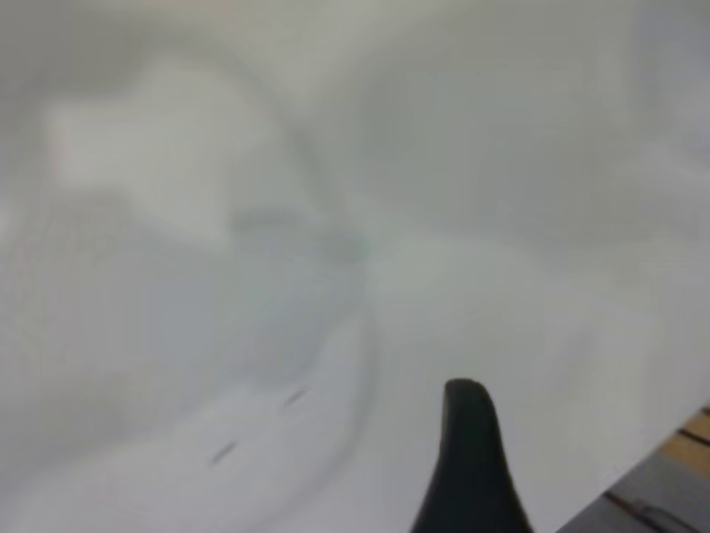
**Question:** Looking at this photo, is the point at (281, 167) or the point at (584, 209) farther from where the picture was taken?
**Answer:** point at (584, 209)

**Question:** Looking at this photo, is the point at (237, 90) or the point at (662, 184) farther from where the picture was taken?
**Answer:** point at (662, 184)

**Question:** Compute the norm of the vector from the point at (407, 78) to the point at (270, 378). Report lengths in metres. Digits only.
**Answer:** 0.104

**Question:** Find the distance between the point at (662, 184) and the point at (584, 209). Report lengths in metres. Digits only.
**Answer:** 0.047

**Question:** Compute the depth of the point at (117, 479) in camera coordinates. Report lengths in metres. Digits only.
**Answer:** 0.197

